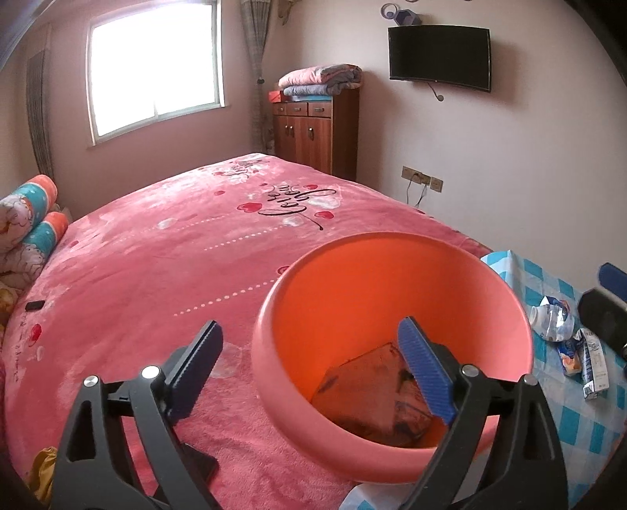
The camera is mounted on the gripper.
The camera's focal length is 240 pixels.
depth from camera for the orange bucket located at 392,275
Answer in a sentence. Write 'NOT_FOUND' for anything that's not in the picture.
The orange bucket located at 392,275 sits about 25.0 cm away.

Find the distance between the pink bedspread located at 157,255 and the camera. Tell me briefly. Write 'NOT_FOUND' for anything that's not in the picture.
Roughly 59.6 cm from the viewpoint.

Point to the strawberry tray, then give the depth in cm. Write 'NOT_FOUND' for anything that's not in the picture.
NOT_FOUND

